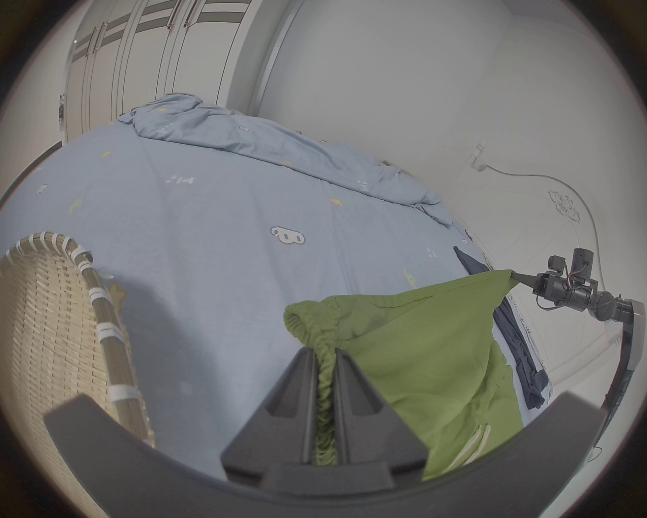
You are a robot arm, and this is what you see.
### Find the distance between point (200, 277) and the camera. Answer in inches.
The camera is 6.2 inches from point (200, 277).

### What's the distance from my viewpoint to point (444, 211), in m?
Depth: 0.740 meters.

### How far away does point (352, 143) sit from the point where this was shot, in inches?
50.2 inches.

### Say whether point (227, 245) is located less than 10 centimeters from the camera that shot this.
nope

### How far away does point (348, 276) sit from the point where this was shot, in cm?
About 24.8 centimeters from the camera.

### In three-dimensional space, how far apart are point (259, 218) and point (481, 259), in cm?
Somewhere around 100.9 centimeters.

